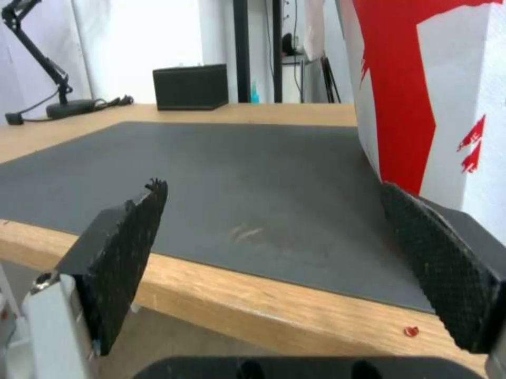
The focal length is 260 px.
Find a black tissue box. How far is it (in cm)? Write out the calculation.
Position in the image: (183, 88)
Endpoints: (155, 91), (227, 86)
Span in the image = sqrt((227 - 155)**2 + (91 - 86)**2) = 72 px
Physical span ~ 22.7 cm
Distance = focal length * physical span / span in the image = 260 * 22.7 / 72 = 82.0 cm
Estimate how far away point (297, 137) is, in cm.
49.4
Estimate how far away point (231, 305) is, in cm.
19.4
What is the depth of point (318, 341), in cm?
17.4
